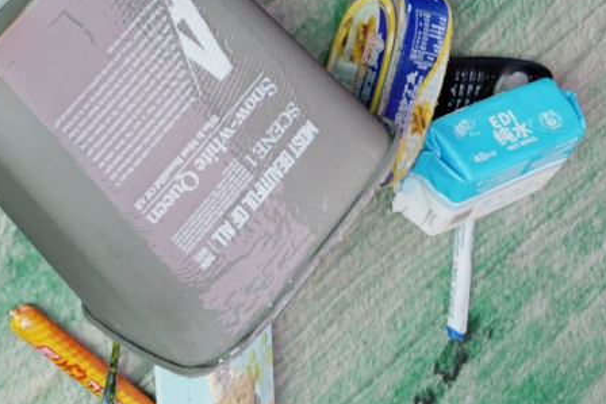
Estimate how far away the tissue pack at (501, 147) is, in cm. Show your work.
Opposite edges: (393, 199), (584, 117)
Real span across the view: about 15.5 cm
Apparent span = sqrt((584 - 393)^2 + (199 - 117)^2) = 208 px
Focal length: about 1240 px
Depth = focal length * real span / apparent span = 1240 * 15.5 / 208 = 92.4 cm
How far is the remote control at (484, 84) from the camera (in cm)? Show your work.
Opposite edges: (433, 114), (551, 72)
Real span across the view: about 9.8 cm
Apparent span = sqrt((551 - 433)^2 + (114 - 72)^2) = 125 px
Depth = focal length * real span / apparent span = 1240 * 9.8 / 125 = 97.2 cm
